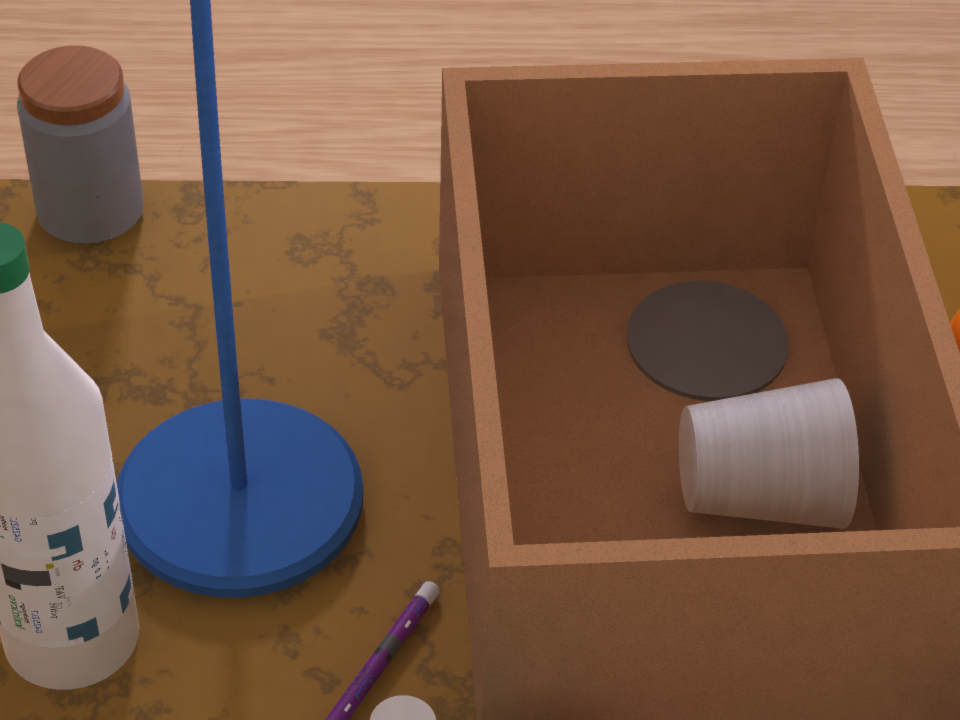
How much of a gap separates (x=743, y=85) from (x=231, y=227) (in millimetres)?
365

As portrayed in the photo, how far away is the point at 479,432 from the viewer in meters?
1.01

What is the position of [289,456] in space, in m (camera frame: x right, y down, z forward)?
(-0.114, 0.058, 1.199)

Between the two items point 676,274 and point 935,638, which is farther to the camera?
point 676,274

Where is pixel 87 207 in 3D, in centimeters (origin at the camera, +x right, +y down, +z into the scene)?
(-25.8, -10.0, 131.5)

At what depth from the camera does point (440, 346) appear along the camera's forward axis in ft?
4.23

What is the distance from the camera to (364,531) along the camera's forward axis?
118.4 cm

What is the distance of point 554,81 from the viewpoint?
3.979 feet

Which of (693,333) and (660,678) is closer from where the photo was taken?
(660,678)

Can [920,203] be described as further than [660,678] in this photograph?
Yes

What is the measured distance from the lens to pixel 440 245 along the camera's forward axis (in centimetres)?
130.7

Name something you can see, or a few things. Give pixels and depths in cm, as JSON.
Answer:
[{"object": "coaster", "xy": [707, 340], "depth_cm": 129.0}, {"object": "jar", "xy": [80, 144], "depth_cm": 127.6}]

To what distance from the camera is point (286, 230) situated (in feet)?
4.46

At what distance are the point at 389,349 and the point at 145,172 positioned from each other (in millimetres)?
1089

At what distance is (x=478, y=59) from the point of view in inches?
97.00

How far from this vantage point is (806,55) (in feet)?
8.16

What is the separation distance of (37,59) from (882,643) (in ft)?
2.14

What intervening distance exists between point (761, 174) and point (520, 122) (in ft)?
0.54
